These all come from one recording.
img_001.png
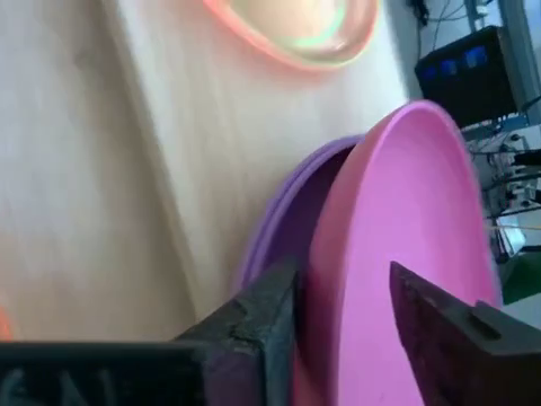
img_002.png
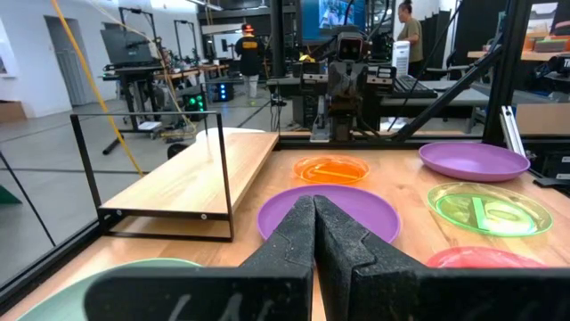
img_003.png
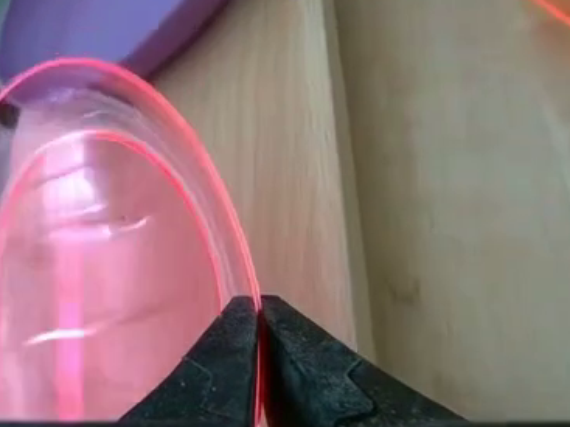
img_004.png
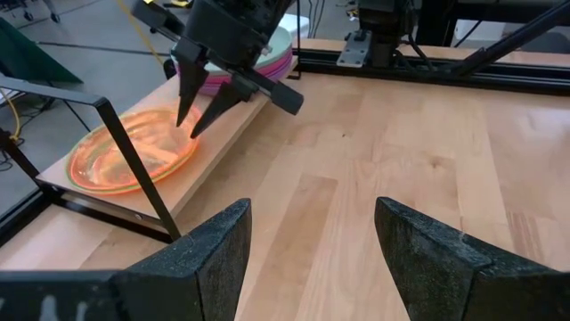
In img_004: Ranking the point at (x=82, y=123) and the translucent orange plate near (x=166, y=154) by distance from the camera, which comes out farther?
The point at (x=82, y=123)
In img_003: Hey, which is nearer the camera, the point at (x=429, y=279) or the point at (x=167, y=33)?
The point at (x=429, y=279)
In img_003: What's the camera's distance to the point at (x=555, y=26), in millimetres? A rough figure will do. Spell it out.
One hundred seventy-six millimetres
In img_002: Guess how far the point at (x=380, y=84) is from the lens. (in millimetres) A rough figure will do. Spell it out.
Five hundred seventy-three millimetres
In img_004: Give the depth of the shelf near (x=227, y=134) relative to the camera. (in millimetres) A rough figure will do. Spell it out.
Three hundred ninety millimetres
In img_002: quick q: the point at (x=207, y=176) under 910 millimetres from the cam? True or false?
True
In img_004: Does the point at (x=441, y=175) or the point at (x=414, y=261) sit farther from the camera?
The point at (x=441, y=175)
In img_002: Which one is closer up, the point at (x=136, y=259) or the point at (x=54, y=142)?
The point at (x=136, y=259)
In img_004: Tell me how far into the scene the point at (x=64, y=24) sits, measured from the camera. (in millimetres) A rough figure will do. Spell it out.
Four thousand one hundred three millimetres
